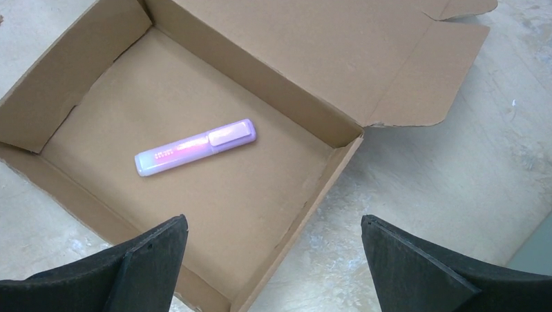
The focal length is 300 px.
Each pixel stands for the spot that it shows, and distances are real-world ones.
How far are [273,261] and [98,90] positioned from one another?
0.251 metres

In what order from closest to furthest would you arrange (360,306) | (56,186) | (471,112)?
(56,186)
(360,306)
(471,112)

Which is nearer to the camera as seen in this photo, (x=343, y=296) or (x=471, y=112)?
(x=343, y=296)

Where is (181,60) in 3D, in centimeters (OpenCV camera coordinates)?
(-10.2, -10.3, 32.3)

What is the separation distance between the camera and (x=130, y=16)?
0.977 feet

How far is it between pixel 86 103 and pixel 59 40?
2.76 inches

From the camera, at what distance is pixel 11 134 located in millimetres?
261

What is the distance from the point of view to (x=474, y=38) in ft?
0.927

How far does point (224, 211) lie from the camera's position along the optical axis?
0.954 feet

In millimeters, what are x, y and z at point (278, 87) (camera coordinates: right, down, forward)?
(2, -64, 280)

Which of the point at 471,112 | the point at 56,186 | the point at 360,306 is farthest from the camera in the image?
the point at 471,112

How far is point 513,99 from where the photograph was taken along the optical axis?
1.085 ft

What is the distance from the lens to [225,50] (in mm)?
285

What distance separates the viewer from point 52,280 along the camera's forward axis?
2.50 inches

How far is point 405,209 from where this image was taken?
0.300 m

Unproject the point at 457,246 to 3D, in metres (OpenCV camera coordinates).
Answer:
(0.181, 0.091, 0.294)

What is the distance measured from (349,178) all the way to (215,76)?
17.6cm

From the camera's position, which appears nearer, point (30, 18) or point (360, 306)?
point (360, 306)

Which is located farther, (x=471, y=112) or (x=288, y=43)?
(x=471, y=112)

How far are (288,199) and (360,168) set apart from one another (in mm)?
82

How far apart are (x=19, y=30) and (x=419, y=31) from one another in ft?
1.410

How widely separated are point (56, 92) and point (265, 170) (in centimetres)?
20.8

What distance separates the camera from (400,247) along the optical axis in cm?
10.1
